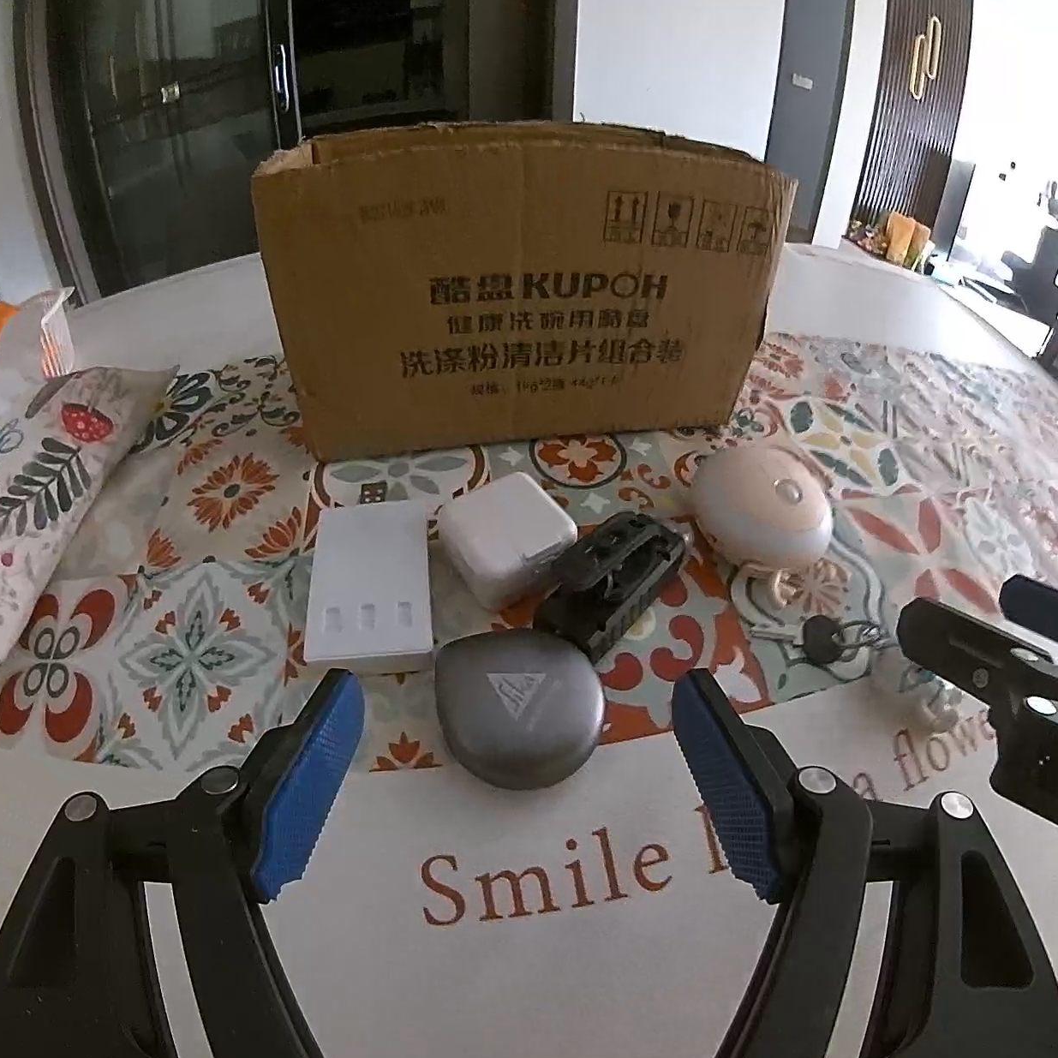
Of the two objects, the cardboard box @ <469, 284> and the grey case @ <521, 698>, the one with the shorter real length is the grey case.
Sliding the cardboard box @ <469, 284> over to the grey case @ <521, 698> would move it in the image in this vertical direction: down.
